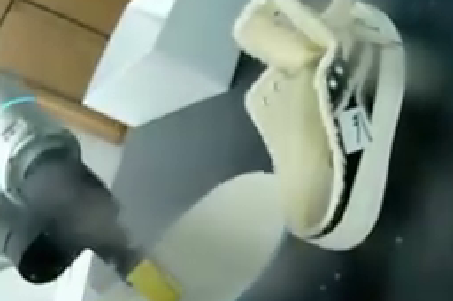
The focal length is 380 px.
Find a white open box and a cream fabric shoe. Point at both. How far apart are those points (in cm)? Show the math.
White open box: pixel (170, 38), depth ~ 50.6 cm
Cream fabric shoe: pixel (330, 117), depth ~ 27.2 cm
Difference across the image ~ 24.3 cm
Depth difference = 50.6 - 27.2 = 23.4 cm
Distance = sqrt(difference across the image**2 + depth difference**2) = sqrt(24.3**2 + 23.4**2) = 33.7 cm
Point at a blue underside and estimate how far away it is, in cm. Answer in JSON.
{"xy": [216, 236], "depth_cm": 30.3}
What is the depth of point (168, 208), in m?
0.596
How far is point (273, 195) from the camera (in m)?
0.314
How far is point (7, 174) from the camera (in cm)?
30.9
